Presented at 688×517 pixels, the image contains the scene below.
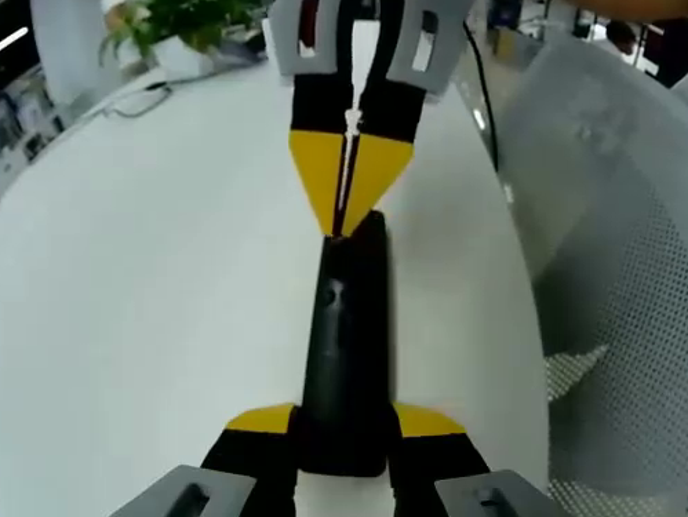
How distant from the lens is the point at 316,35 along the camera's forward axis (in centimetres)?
8.2

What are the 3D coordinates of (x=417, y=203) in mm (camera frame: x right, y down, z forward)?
(54, -41, 208)

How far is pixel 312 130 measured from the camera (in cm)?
10.0

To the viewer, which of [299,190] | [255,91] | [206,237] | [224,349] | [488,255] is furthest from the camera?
[255,91]

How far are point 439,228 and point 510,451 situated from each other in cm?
14.7

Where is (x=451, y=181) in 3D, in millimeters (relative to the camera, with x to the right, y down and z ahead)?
(89, -64, 225)

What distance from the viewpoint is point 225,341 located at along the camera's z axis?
5.81 inches

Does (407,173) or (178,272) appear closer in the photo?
(178,272)

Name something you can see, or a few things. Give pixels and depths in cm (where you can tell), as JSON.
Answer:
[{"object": "white mesh chair", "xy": [663, 277]}, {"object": "slim black remote control", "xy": [346, 343], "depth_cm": 13.0}, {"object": "round white table", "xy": [97, 319]}]

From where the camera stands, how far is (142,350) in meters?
0.142

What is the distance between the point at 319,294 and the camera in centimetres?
15.1

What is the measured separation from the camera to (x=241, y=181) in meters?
0.238

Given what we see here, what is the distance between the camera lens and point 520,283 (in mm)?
161

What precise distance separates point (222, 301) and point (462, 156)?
239 mm

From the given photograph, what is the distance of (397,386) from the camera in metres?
0.130

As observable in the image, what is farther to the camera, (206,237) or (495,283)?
(206,237)

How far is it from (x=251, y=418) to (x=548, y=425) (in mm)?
143

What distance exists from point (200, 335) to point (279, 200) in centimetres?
11.7
